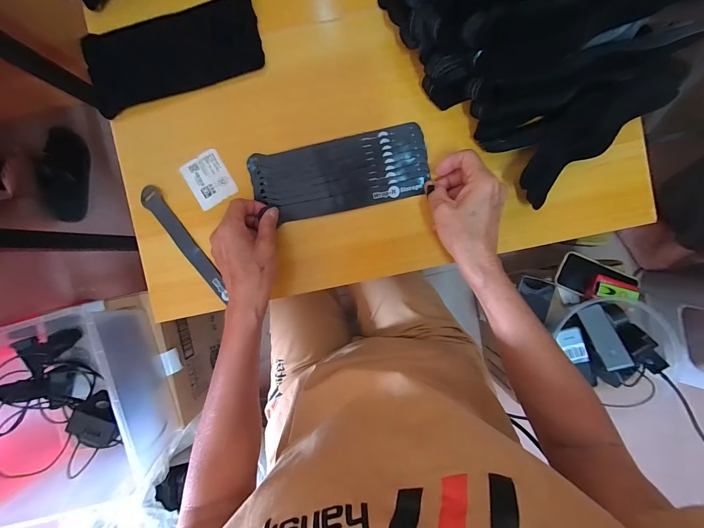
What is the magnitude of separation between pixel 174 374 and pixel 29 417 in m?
0.25

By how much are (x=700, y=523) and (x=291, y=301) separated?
1.372 feet

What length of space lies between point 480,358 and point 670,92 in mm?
365

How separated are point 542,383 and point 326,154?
12.76 inches

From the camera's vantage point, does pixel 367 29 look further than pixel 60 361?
No

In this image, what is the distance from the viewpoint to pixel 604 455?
0.790ft

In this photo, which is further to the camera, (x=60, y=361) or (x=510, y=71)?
(x=60, y=361)

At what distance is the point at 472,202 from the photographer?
0.29 metres

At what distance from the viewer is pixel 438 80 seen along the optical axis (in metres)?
0.32

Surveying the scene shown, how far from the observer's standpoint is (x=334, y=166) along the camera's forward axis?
1.178ft

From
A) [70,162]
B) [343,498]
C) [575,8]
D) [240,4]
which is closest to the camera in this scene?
[343,498]

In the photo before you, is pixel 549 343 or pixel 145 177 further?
pixel 145 177

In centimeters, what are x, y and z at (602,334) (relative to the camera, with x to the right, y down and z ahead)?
(49.3, 13.8, 60.6)

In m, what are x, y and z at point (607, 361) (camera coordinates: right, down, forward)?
(0.494, 0.189, 0.596)

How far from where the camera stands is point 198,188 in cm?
36.3

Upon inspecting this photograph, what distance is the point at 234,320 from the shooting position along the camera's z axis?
0.30 m

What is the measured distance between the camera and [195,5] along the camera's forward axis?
0.34m

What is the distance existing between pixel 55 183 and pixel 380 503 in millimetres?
1127

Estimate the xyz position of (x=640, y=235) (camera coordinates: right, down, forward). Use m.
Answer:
(0.753, -0.074, 0.805)

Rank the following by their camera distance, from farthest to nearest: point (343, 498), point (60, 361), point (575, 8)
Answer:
point (60, 361)
point (575, 8)
point (343, 498)

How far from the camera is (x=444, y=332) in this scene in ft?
1.48

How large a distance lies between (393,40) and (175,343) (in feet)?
2.10

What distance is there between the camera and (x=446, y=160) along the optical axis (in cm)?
32.4
